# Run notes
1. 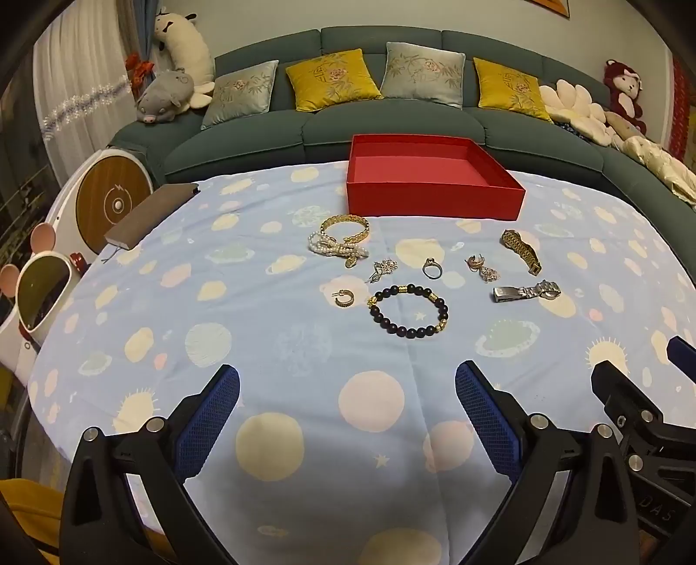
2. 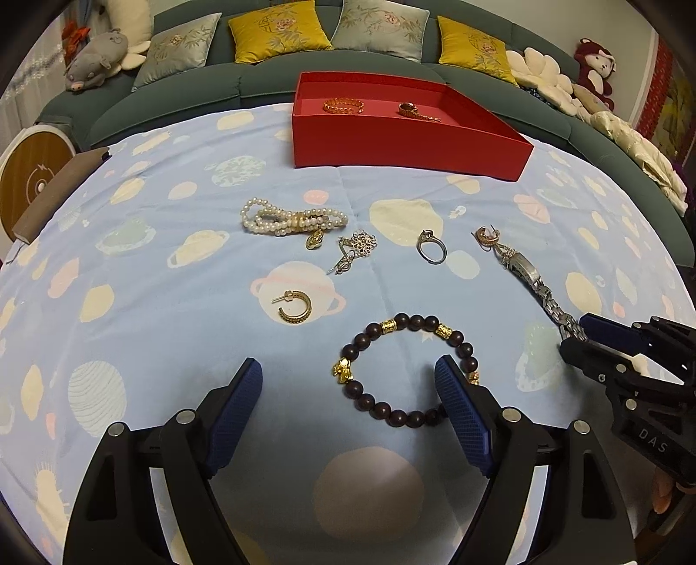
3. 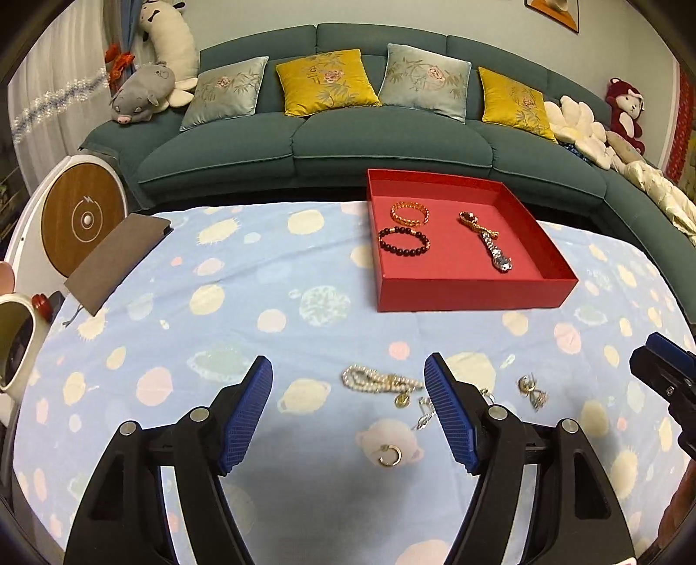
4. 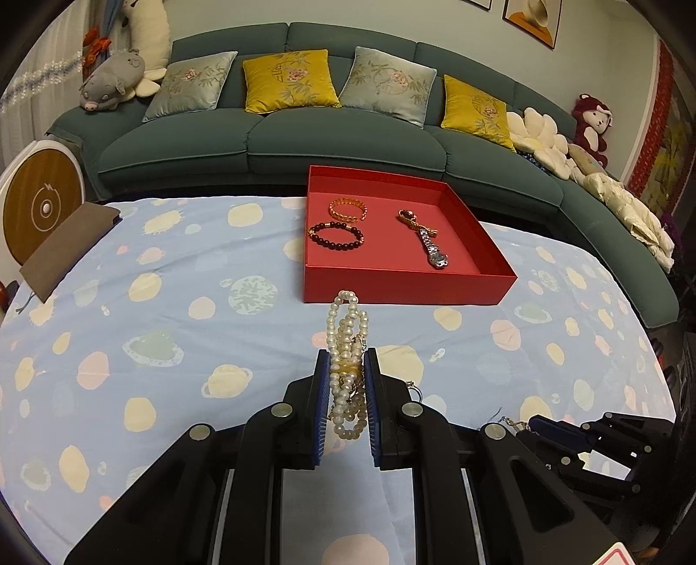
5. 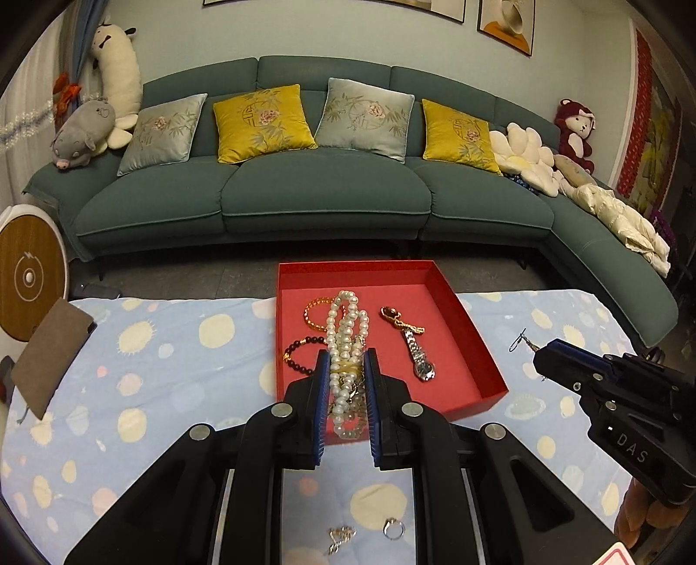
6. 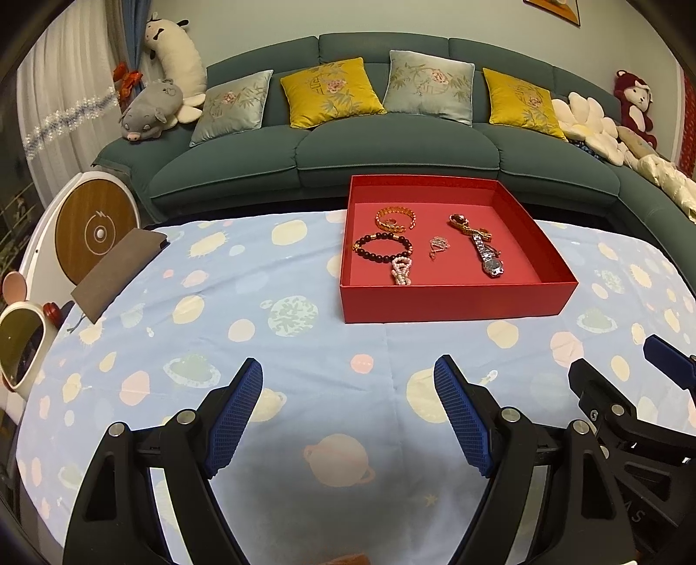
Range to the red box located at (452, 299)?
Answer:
Approx. 220 mm.
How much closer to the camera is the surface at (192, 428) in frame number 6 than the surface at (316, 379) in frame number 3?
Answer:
157 mm.
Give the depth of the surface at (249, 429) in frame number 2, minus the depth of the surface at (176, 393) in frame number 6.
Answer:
-103 mm.
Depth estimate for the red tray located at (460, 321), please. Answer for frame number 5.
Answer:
Approx. 342 mm.
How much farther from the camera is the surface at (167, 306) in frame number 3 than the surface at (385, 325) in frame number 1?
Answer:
47 mm.
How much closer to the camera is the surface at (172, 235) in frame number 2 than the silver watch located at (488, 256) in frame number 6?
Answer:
131 mm.
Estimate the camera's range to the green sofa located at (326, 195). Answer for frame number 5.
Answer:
Approx. 799 mm.
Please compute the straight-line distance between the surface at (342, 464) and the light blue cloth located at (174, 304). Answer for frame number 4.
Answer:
Approx. 220 mm.
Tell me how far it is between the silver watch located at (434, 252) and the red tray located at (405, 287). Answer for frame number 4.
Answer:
Approx. 112 mm.
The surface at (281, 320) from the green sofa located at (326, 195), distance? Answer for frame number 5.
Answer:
Approx. 565 mm.
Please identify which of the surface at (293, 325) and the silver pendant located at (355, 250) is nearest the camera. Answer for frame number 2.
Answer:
The surface at (293, 325).
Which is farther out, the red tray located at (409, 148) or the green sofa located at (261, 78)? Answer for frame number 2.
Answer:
The green sofa.
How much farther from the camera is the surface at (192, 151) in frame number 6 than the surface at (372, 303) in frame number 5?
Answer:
536 mm.
